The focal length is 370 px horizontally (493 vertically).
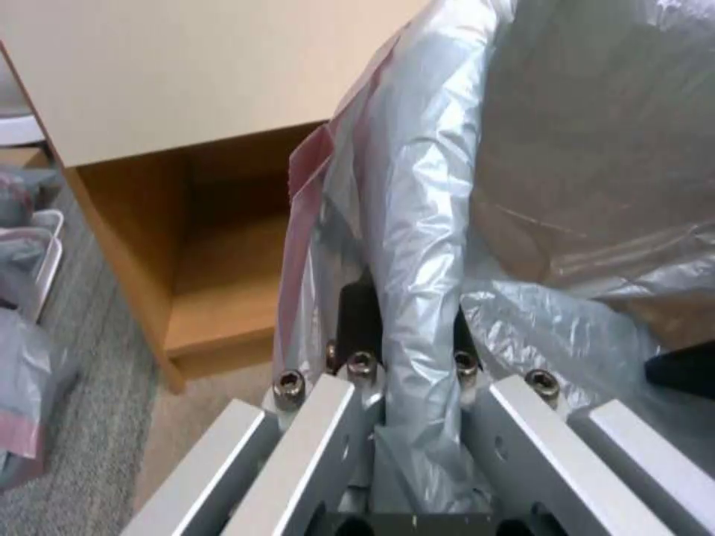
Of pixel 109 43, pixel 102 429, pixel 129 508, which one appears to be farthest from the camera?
pixel 102 429

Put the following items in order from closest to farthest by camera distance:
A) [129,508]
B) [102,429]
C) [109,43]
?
[109,43], [129,508], [102,429]

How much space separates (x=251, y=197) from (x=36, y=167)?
1.777 feet

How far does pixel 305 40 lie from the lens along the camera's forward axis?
0.943 feet

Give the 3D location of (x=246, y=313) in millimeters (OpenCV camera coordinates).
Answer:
(-149, 45, 490)

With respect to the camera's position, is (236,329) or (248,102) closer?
(248,102)

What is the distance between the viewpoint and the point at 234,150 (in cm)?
65.8

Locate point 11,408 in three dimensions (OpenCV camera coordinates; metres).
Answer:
(-0.388, 0.117, 0.403)

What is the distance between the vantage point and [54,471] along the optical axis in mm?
449

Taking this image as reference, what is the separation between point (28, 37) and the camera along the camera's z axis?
0.832 feet

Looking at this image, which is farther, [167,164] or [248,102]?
[167,164]

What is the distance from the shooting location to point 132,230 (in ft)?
1.37

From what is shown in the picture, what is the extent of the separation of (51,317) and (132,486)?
309 millimetres

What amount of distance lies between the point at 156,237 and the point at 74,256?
1.074ft

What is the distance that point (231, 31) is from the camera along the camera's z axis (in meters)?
0.28

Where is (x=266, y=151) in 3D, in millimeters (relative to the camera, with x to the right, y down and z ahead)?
(-168, -162, 666)

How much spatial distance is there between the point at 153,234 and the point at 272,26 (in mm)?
297

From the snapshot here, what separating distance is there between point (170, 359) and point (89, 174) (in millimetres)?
206

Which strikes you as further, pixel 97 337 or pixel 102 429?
pixel 97 337

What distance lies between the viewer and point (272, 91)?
0.30 meters

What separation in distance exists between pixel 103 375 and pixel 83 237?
11.53 inches

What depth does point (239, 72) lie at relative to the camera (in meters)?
0.29

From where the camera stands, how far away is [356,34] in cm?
29.1
